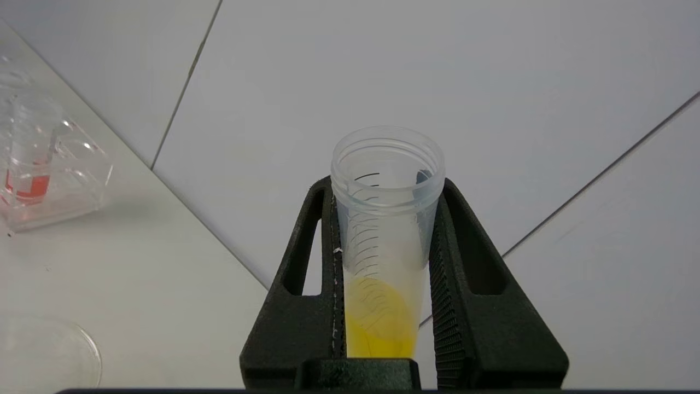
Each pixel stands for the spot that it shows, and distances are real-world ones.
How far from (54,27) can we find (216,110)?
11.86 inches

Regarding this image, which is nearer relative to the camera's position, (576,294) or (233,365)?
(576,294)

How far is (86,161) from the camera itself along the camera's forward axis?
388mm

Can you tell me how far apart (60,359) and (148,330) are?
6.7 cm

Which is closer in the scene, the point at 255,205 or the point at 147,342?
the point at 147,342

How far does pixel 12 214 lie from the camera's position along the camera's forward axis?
1.094 feet

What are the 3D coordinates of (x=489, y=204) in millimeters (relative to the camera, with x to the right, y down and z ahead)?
(128, 2, 334)

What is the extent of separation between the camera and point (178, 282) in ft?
1.288

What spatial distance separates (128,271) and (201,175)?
5.90 inches

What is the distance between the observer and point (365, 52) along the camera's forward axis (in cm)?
34.0

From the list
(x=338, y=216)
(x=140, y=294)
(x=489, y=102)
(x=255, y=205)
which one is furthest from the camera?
(x=255, y=205)

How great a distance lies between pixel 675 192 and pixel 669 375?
0.169m

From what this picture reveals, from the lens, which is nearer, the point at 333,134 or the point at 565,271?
the point at 565,271

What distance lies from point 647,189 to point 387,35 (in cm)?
25.3

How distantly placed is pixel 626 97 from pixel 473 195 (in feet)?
0.452

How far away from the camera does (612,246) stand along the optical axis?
0.304m

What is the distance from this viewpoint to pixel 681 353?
30.7cm

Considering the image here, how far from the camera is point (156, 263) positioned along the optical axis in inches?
15.55

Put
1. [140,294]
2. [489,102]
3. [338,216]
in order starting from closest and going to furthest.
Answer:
[338,216] → [489,102] → [140,294]

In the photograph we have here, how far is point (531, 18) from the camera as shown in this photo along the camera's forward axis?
0.919 feet

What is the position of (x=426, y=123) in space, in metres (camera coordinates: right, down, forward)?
(0.069, -0.074, 0.335)

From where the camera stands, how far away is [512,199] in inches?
12.78

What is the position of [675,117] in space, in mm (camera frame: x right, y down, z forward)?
(238, -62, 260)
